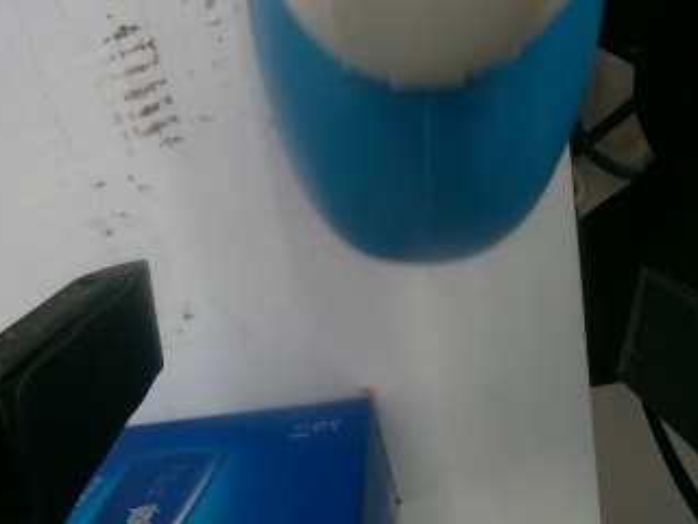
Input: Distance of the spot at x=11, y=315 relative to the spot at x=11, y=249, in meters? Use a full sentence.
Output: Measured point to point, the spot at x=11, y=249 and the spot at x=11, y=315 are 0.05 metres apart.
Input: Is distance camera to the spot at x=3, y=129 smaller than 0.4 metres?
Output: yes
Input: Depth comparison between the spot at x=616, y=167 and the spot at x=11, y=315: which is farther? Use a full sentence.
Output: For the spot at x=616, y=167 versus the spot at x=11, y=315, the deeper object is the spot at x=616, y=167.
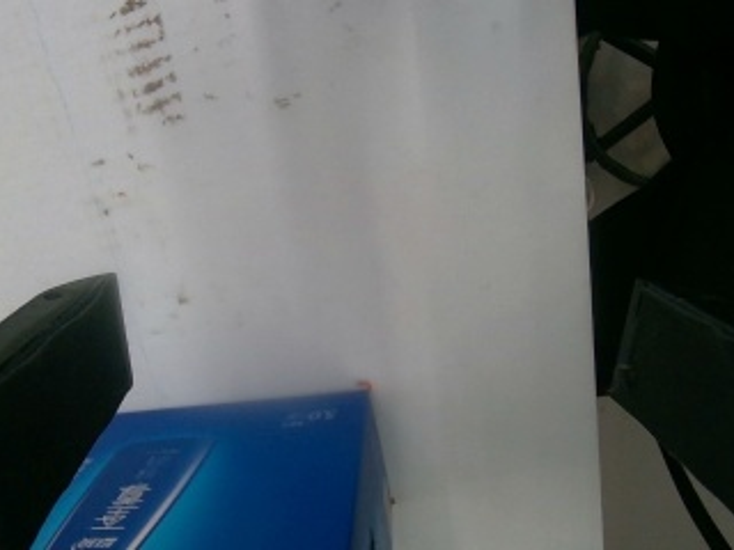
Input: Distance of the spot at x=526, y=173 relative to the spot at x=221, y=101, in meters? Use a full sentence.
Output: Measured point to point, the spot at x=221, y=101 and the spot at x=526, y=173 are 0.18 metres apart.
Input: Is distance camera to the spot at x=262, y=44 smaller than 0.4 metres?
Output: yes
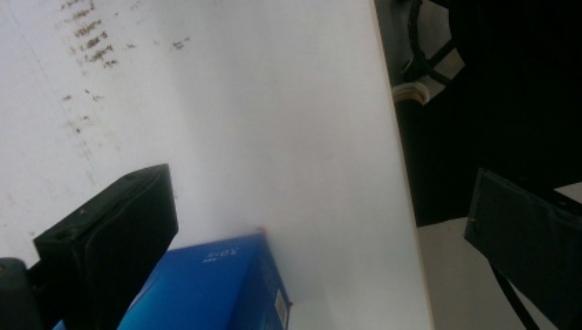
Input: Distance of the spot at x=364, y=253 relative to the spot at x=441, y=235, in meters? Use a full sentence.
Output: Measured point to point, the spot at x=441, y=235 and the spot at x=364, y=253 are 0.88 metres apart.
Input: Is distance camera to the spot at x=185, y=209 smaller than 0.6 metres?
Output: yes
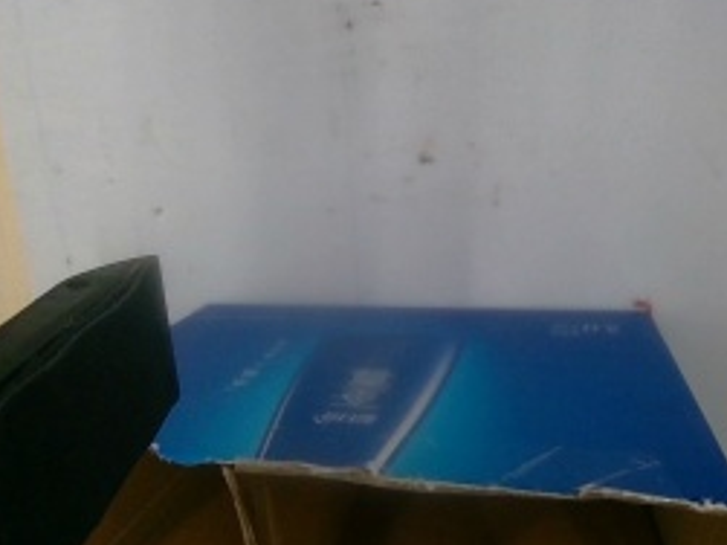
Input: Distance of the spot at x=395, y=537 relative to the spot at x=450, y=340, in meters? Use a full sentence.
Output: Measured point to point, the spot at x=450, y=340 and the spot at x=395, y=537 are 0.10 metres apart.
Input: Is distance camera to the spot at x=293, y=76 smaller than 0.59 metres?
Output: yes
